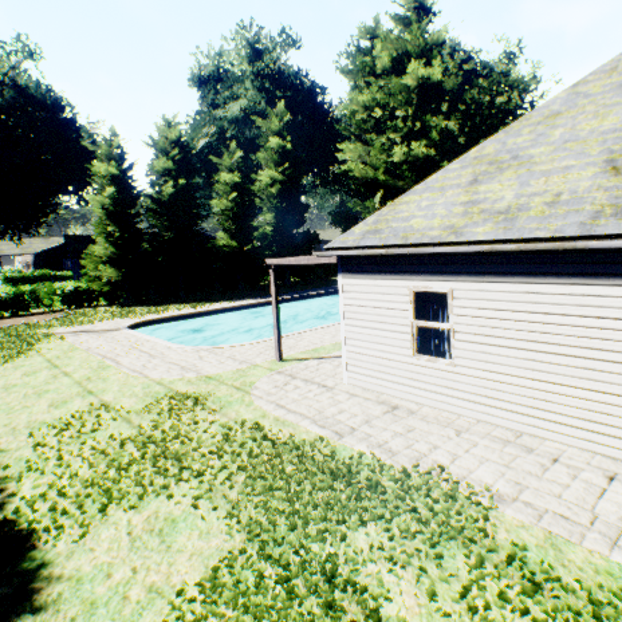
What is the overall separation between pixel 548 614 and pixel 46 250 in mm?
66356

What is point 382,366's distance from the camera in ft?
33.0

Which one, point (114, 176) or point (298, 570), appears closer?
point (298, 570)

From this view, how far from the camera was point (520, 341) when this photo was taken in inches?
298

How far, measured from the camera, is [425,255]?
28.6 feet

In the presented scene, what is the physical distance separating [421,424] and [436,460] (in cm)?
138

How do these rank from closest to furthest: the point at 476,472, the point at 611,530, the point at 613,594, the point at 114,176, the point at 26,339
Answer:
the point at 613,594 → the point at 611,530 → the point at 476,472 → the point at 26,339 → the point at 114,176

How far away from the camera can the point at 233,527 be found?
18.9 ft

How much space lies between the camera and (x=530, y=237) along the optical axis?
6.90m

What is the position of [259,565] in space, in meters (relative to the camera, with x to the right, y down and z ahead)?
(-0.57, 2.82, 5.11)

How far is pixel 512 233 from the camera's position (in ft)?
23.5

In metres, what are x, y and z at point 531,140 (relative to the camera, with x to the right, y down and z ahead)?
(4.75, -3.70, 8.88)

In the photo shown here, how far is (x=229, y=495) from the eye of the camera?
21.3 feet

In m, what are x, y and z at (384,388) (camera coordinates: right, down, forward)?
(1.70, 1.73, 10.12)

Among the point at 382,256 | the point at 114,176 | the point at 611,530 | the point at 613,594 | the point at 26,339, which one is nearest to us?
the point at 613,594

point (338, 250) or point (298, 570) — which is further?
point (338, 250)

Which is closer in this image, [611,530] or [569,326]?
[611,530]

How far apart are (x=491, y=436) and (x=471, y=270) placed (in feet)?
9.80

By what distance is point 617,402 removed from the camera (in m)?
6.64

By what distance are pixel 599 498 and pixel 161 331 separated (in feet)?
71.9

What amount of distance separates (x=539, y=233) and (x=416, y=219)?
9.26 ft

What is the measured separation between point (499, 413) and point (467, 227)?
3.50 meters

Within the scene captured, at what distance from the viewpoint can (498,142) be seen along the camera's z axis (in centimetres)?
956
